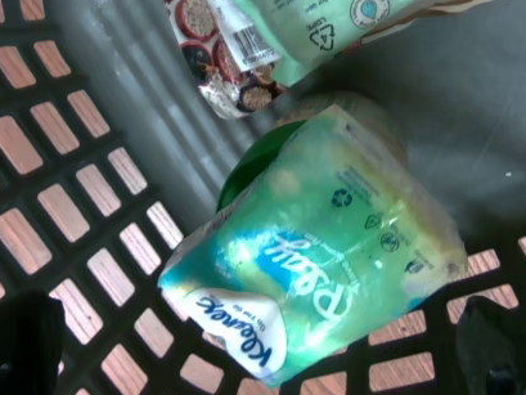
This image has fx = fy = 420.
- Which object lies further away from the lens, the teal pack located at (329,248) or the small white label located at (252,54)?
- the small white label
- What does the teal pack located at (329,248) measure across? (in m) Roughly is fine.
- 0.05 m
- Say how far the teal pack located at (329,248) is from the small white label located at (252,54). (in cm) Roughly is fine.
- 10 cm
